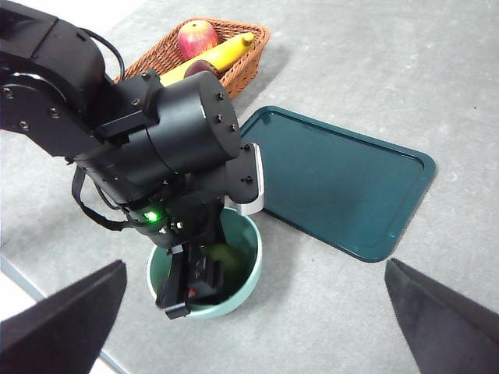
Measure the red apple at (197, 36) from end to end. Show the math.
Actual span ≈ 6.9 cm
Opposite edges: (178, 46), (214, 28)
Apparent span = √((214 − 178)² + (46 − 28)²) = 40 px
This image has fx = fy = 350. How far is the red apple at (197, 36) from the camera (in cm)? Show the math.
Distance = focal length × actual span / apparent span = 350 × 6.9 / 40 = 60.4 cm
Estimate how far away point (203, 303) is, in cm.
32.9
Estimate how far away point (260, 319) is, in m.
0.359
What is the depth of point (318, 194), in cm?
43.2
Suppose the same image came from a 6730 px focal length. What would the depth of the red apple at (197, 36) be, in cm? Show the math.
Distance = focal length × actual span / apparent span = 6730 × 6.9 / 40 = 1160.9 cm
